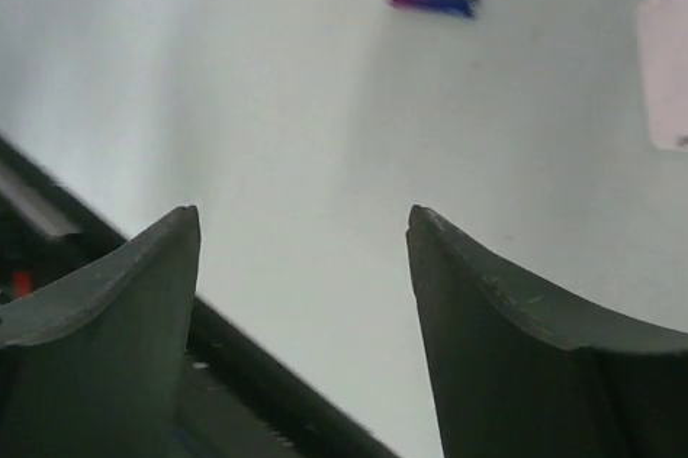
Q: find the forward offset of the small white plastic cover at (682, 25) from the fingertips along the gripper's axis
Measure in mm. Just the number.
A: 93
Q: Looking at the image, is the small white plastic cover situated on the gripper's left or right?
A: right
